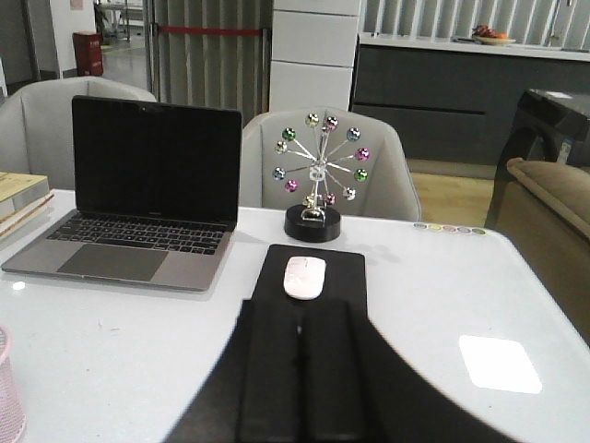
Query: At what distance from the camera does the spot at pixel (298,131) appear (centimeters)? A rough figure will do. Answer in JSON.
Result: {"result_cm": 108}
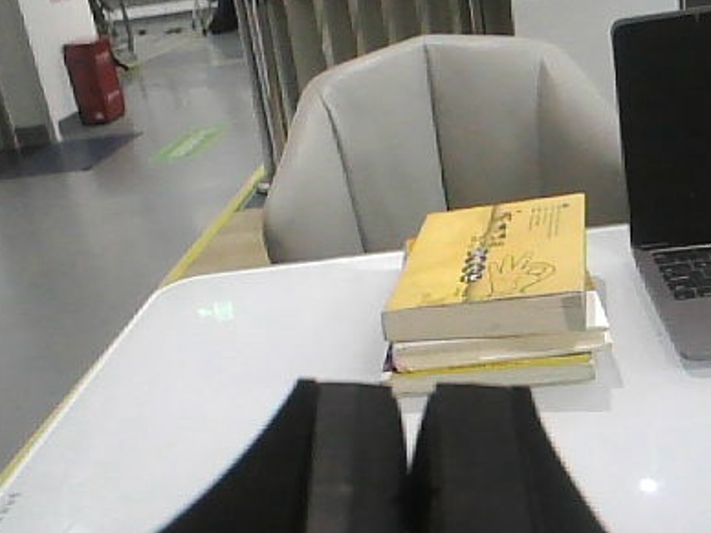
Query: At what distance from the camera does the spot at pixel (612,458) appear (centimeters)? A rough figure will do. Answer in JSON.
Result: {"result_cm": 54}
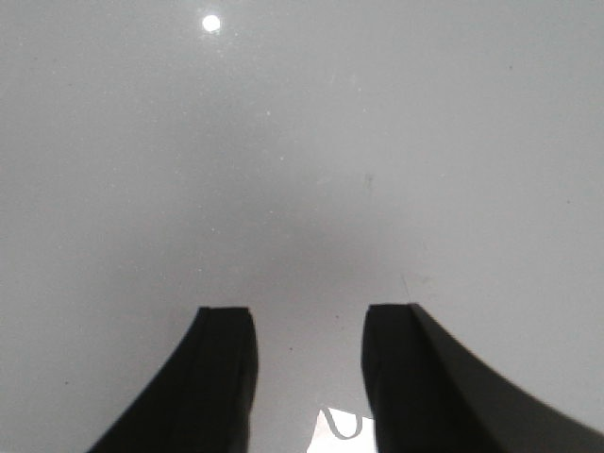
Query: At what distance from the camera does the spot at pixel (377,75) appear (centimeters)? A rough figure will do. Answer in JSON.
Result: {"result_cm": 26}
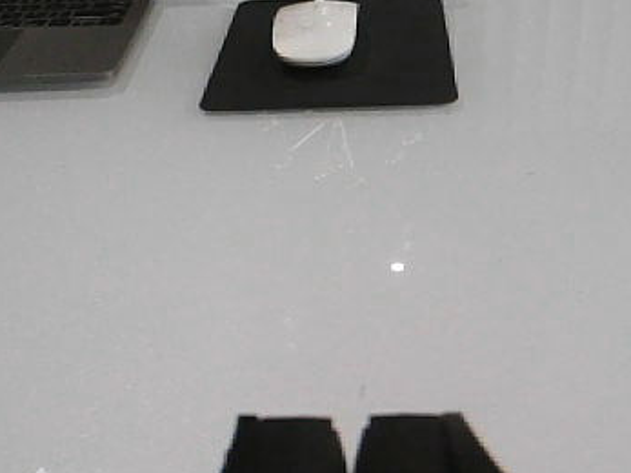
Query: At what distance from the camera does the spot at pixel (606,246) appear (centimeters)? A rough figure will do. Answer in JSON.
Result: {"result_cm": 42}
